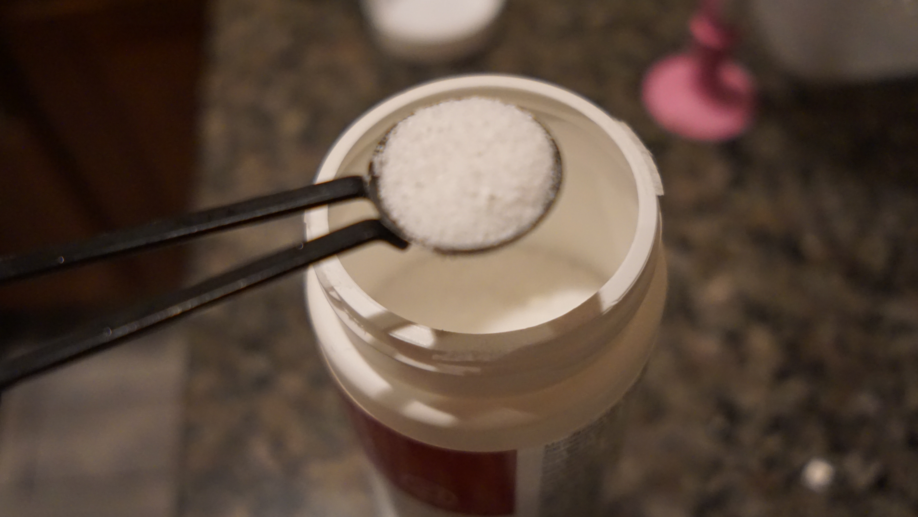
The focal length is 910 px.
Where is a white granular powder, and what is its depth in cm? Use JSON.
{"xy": [466, 175], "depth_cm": 16.3}
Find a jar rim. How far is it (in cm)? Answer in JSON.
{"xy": [425, 337], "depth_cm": 15.3}
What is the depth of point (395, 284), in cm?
21.5
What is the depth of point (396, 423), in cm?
16.6
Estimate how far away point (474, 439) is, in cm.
16.2
